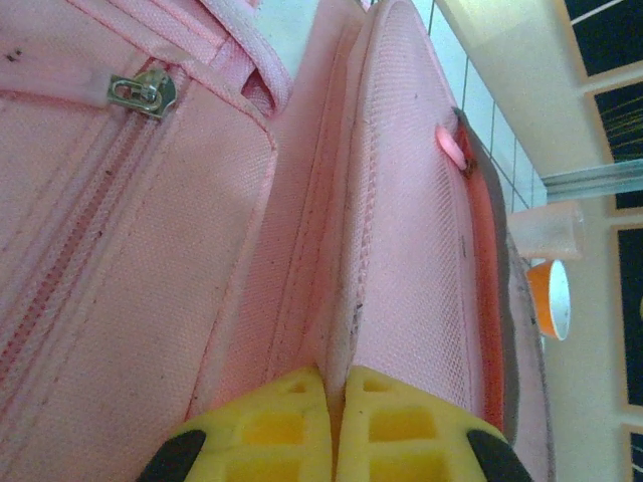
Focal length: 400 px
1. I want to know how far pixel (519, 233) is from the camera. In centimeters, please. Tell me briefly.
Pixel (519, 233) has a depth from the camera of 53.1 centimeters.
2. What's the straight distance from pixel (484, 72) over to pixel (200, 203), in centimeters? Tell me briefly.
The real-world distance between pixel (484, 72) and pixel (200, 203) is approximately 60.7 centimeters.
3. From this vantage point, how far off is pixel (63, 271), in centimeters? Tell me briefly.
Pixel (63, 271) has a depth from the camera of 9.3 centimeters.
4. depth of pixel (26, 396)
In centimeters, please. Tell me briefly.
Along the camera's viewing axis, pixel (26, 396) is 8.2 centimeters out.
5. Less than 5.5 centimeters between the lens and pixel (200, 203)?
no
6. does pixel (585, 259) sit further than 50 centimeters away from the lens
yes
